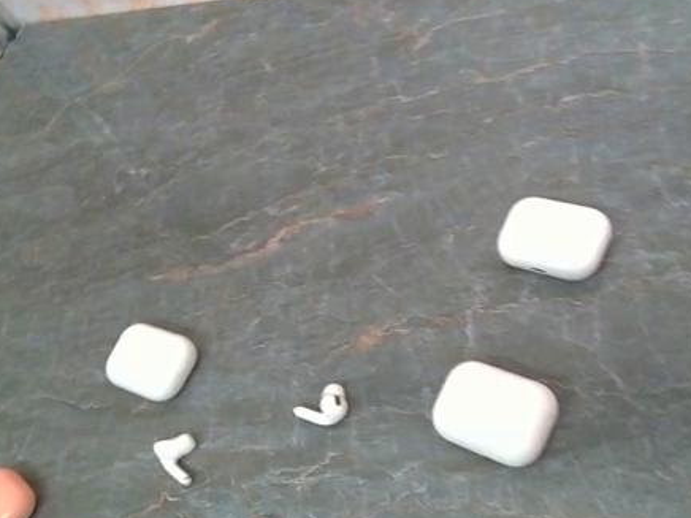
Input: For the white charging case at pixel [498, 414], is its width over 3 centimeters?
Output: yep
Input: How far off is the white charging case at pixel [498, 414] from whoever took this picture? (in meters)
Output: 0.306 meters
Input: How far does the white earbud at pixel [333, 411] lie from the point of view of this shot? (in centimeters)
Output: 34.4 centimeters
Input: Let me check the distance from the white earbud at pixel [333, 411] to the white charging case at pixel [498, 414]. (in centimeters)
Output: 9.4 centimeters
